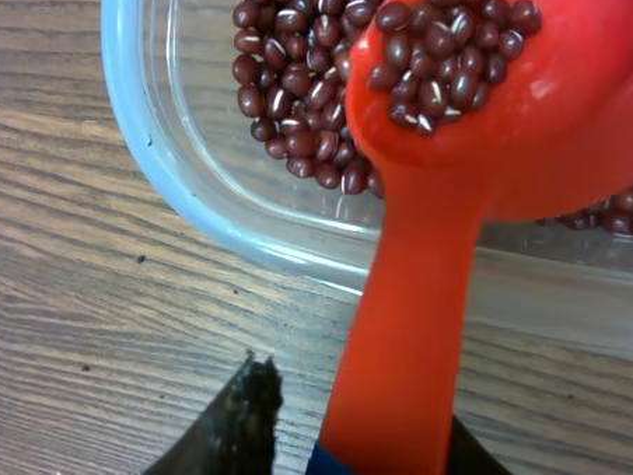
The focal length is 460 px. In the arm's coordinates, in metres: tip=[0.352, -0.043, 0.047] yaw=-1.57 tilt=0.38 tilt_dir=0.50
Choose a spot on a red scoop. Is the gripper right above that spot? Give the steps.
Red scoop: pixel (399, 320)
Going straight down, the gripper lands at: (370, 312)
Error right in the picture ≈ 0.014 m
Error up in the picture ≈ 0.024 m
Picture right, in the arm's axes = (cos(yaw), sin(yaw)) = (cos(-1.57), sin(-1.57)) = (0.001, -1.000)
Picture up, in the arm's axes = (-sin(yaw), cos(yaw)) = (1.000, 0.001)
Move = error right × picture right + error up × picture up = 0.014 × (0.001, -1.000) + 0.024 × (1.000, 0.001) = (0.024, -0.014) m
Target = tip + move = (0.352, -0.043) + (0.024, -0.014) = (0.376, -0.057) m
Length of the move = √(0.024² + (-0.014)²) = 0.028 m
Lined up (within 0.02 m)? 0.028 ≥ 0.02, so no
